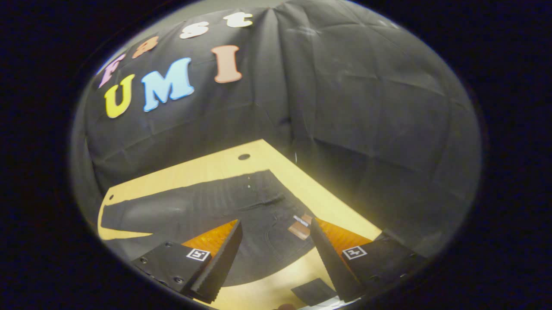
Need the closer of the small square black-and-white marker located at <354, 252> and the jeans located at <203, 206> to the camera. the small square black-and-white marker
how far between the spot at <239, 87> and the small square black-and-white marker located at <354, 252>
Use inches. about 33.6 inches
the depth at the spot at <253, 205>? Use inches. about 13.7 inches
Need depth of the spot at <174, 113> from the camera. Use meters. about 0.570 meters
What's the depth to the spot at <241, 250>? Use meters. about 0.235 meters
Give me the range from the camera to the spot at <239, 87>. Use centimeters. about 65.2 centimeters
